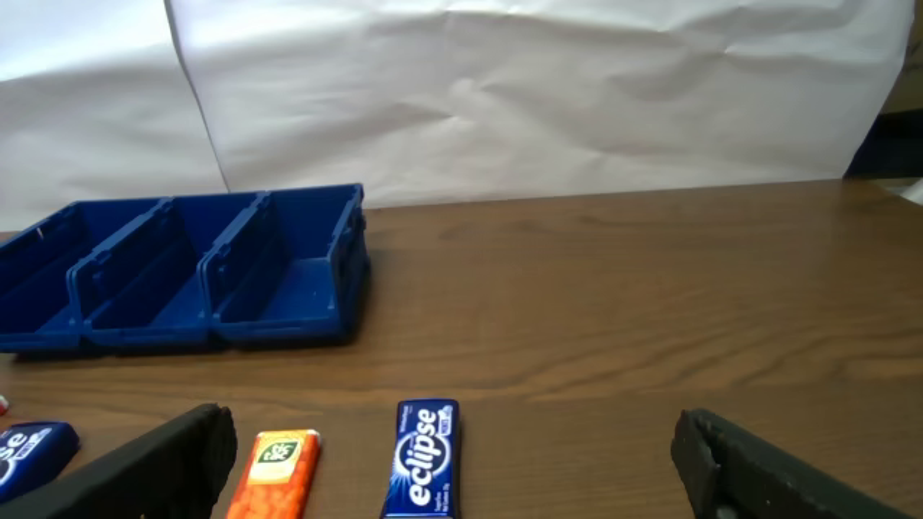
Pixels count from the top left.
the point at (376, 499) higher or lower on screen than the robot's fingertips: Lower.
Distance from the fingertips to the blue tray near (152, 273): 42 cm.
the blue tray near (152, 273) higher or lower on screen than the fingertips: Higher.
